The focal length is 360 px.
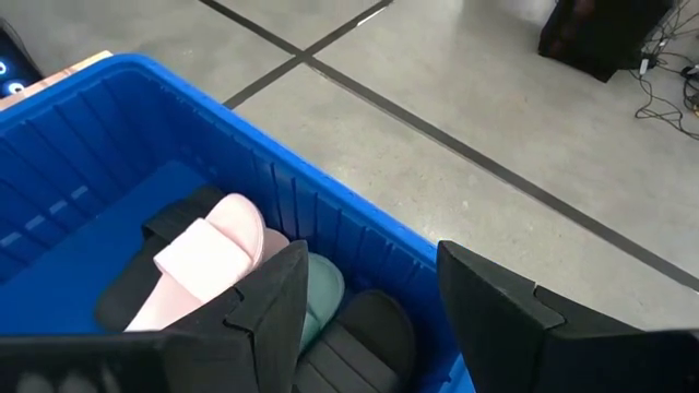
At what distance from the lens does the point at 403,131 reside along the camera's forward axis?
185.7 centimetres

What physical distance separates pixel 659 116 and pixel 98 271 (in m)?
2.70

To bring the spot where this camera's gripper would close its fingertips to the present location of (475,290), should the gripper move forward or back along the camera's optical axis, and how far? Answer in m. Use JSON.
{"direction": "back", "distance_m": 0.026}

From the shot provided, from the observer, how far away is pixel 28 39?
2.04m

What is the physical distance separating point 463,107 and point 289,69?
40.08 inches

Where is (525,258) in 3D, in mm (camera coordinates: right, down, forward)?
(754, 271, 1501)

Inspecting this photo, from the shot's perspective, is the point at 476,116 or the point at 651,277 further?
the point at 476,116

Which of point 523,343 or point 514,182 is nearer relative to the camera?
point 523,343

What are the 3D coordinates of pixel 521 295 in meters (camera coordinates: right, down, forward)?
(0.035, 0.021, 0.072)

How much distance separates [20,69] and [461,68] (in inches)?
89.79

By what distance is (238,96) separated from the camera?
6.309 feet

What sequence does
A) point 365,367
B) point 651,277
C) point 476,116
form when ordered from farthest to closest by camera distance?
1. point 476,116
2. point 651,277
3. point 365,367

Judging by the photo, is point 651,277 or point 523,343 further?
point 651,277

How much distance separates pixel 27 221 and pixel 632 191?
222.4cm

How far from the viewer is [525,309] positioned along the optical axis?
0.07 metres

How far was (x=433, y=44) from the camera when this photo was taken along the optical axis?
89.94 inches

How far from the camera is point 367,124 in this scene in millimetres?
1868

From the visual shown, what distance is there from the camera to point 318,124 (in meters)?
1.84

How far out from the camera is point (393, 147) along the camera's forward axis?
179.2 cm

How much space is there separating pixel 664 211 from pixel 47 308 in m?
2.26

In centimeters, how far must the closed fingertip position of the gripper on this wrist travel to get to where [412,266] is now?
24.3

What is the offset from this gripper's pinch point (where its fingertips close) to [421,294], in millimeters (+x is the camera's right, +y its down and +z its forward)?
(66, 87, 266)

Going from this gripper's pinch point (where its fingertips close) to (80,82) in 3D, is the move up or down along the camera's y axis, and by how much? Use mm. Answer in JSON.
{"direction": "up", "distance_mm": 166}

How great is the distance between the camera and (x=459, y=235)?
1.54 meters

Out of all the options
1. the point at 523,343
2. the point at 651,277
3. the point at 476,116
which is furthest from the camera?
the point at 476,116

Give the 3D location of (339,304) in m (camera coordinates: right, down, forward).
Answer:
(-0.010, 0.120, 0.389)

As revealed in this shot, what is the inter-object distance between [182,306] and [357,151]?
1.42 metres
